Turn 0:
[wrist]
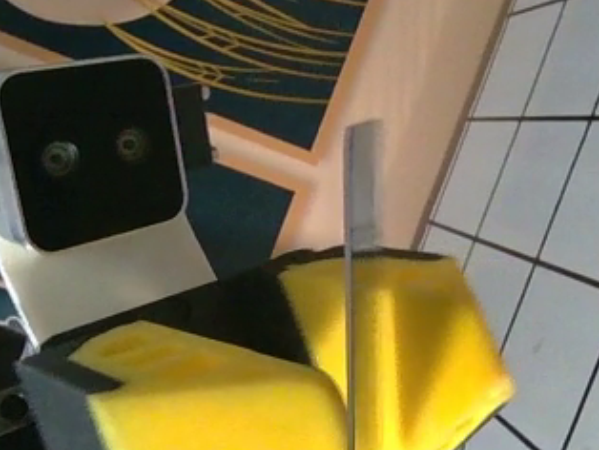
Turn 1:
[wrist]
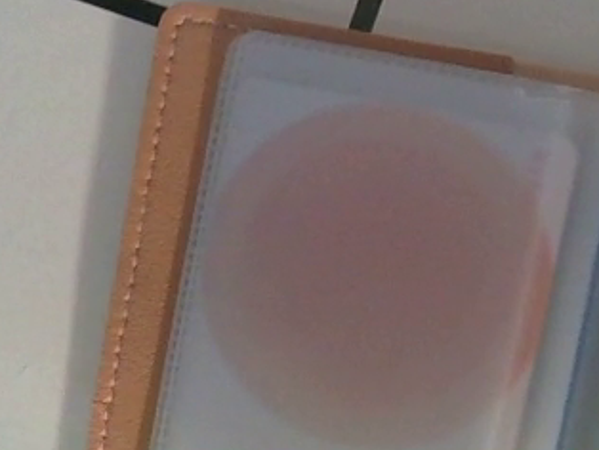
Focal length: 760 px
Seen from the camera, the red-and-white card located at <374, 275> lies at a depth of 11.9 centimeters.
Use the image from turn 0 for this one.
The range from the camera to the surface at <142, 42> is 71.3 centimeters.
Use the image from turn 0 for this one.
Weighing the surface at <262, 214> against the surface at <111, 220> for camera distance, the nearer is the surface at <111, 220>.
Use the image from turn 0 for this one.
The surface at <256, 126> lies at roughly 74.0 centimeters from the camera.
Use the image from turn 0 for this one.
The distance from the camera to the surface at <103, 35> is 70.5 centimeters.
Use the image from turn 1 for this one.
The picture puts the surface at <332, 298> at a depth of 12.1 centimeters.
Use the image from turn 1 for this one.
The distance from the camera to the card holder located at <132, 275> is 12.9 centimeters.
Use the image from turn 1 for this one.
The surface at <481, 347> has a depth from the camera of 11.6 centimeters.
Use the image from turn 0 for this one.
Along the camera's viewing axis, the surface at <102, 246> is 18.4 centimeters out.
